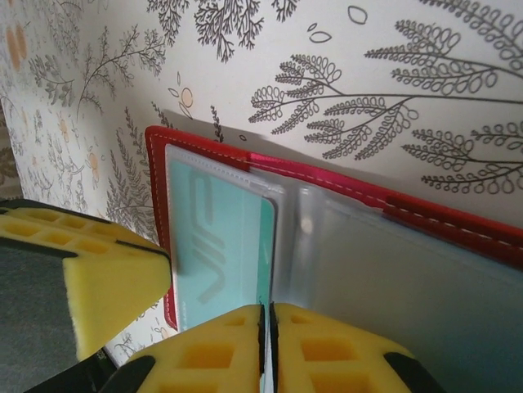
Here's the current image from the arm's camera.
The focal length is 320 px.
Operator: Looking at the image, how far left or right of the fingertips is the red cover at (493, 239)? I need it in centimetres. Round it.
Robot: Right 4 cm.
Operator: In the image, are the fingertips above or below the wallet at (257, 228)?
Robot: Below.
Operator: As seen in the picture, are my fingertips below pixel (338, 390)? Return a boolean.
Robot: False.
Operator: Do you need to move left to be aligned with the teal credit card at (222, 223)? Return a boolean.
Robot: True
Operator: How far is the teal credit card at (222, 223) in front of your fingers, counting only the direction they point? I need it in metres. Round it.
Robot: 0.02 m.
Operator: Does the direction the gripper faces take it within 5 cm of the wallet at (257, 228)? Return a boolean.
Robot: True
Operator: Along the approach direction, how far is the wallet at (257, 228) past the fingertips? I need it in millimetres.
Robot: 12 mm.
